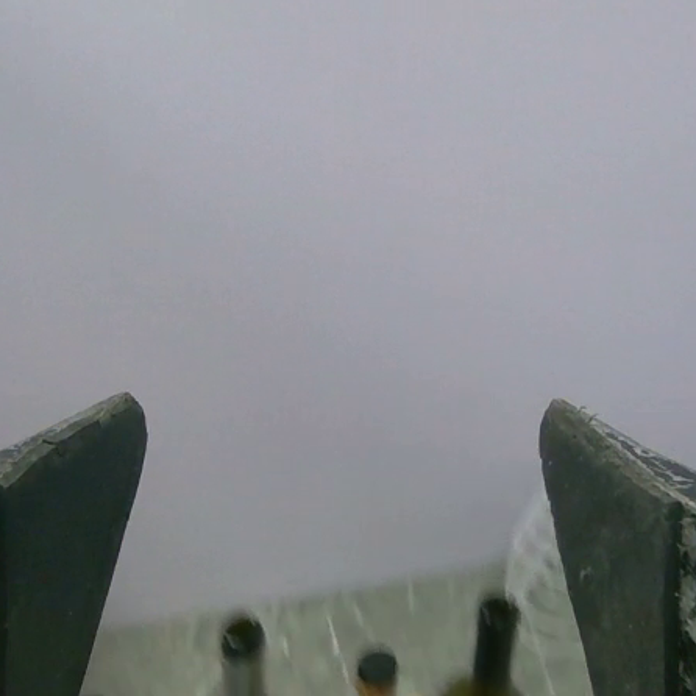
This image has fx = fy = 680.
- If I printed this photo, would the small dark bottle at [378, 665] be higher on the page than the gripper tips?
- No.
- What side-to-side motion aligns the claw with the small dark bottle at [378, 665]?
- For the fingers to line up with the small dark bottle at [378, 665], the hand should shift 1.2 cm to the right.
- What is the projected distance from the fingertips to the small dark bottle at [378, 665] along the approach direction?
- The forward offset of the small dark bottle at [378, 665] from the gripper's fingertips along the gripper's pointing direction is 2.9 cm.
